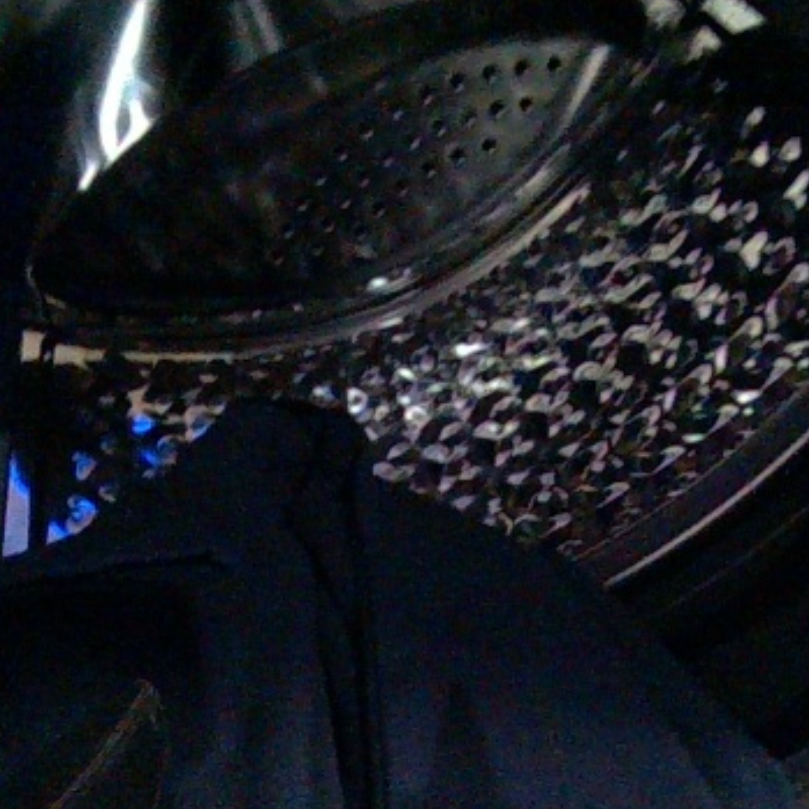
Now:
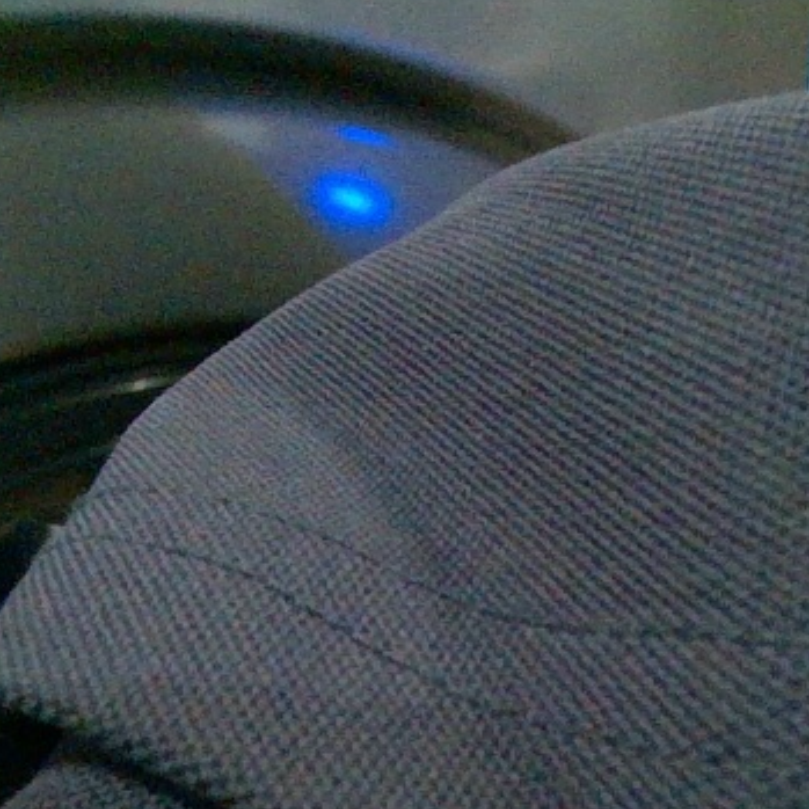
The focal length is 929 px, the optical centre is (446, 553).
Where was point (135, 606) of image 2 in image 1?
moved
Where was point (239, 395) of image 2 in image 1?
moved
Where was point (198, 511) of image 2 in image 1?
moved
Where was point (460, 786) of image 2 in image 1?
moved
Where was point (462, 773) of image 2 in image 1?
moved
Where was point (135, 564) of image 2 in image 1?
moved
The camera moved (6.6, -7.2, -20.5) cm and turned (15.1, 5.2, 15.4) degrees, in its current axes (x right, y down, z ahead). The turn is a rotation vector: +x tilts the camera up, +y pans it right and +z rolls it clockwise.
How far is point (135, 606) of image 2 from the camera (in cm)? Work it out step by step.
In image 1: it moved, so can't triangulate
Estimated depth: about 6.7 cm
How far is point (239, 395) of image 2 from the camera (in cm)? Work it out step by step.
In image 1: it moved, so can't triangulate
Estimated depth: about 8.6 cm
